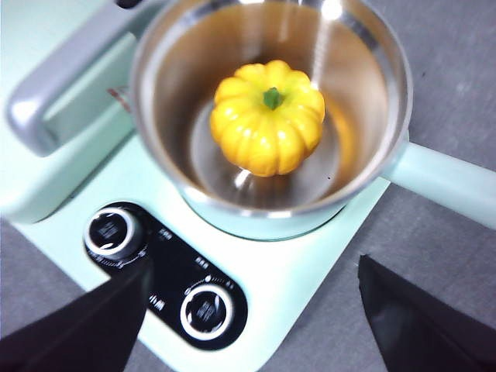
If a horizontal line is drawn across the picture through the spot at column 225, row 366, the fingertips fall above it.
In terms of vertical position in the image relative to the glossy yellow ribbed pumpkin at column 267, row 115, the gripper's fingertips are further down.
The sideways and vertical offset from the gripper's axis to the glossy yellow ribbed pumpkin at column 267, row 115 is 1cm right and 3cm up.
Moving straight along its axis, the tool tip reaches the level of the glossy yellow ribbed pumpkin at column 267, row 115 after 12cm.
